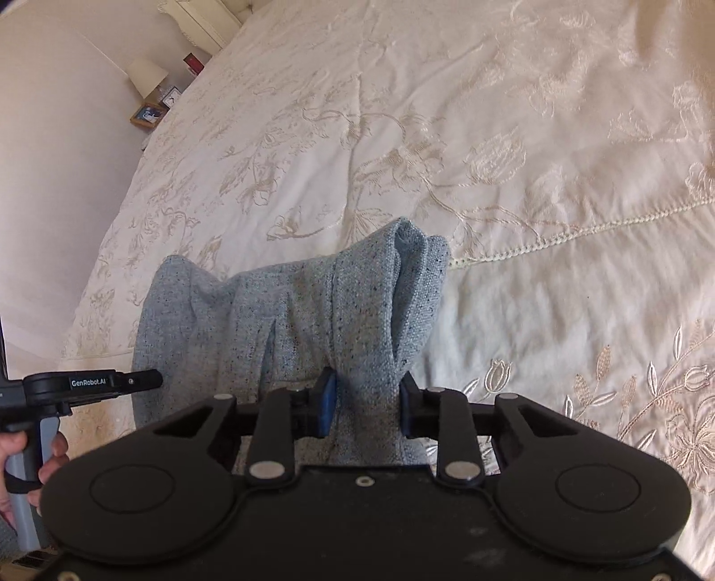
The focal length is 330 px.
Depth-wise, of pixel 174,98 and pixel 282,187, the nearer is pixel 282,187.
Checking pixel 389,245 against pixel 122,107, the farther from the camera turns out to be pixel 122,107.
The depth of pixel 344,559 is 0.04 m.
